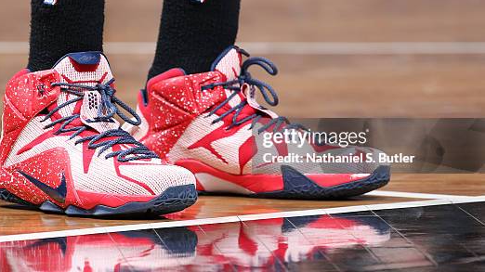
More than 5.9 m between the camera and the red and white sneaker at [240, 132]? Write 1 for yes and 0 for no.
0
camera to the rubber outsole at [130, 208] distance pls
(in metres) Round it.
2.3
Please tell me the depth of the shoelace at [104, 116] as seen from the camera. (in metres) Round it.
2.4
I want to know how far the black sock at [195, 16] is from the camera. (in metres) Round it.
2.5
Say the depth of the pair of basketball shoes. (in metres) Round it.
2.5
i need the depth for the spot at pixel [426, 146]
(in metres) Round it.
2.7
